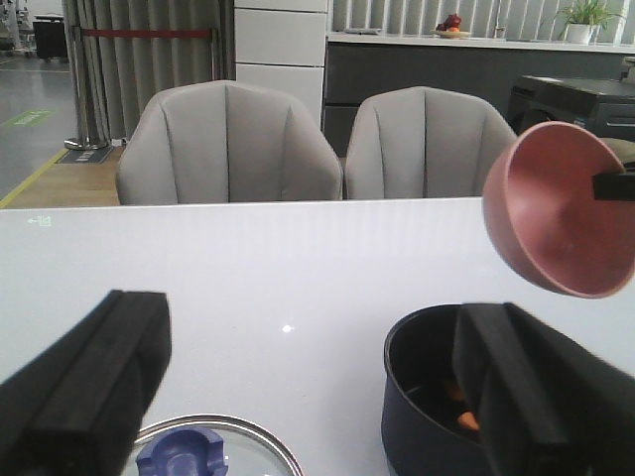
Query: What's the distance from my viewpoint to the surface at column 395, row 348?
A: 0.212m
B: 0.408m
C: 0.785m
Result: B
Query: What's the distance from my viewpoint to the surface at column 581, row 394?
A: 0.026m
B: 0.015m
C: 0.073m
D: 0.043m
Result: C
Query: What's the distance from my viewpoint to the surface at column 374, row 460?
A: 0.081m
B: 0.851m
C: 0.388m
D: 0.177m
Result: C
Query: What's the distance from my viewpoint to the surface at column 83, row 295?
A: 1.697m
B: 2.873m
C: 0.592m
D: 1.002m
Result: C
